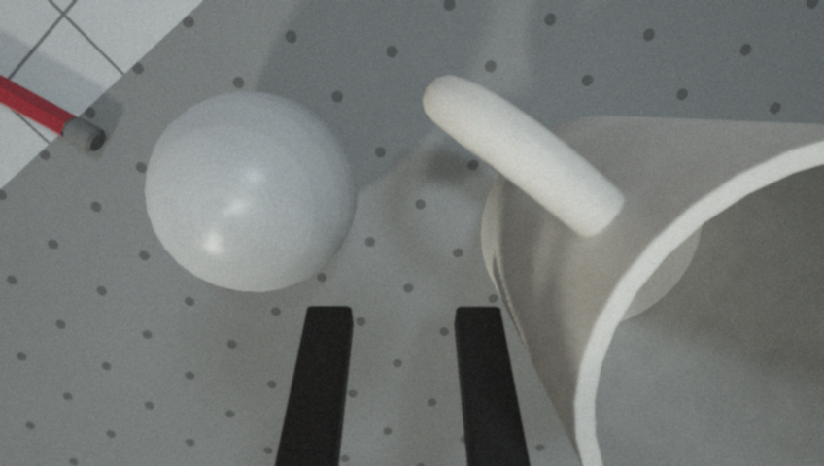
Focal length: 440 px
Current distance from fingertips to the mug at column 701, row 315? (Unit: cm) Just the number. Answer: 9.5
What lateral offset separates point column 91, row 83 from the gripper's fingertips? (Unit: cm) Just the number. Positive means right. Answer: -10.0
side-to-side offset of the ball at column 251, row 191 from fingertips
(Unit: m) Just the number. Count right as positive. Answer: -0.033
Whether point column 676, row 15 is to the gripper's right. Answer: Yes.
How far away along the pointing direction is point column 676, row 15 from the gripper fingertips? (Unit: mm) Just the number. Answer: 69
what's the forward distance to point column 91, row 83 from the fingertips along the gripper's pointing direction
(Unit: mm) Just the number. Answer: 61
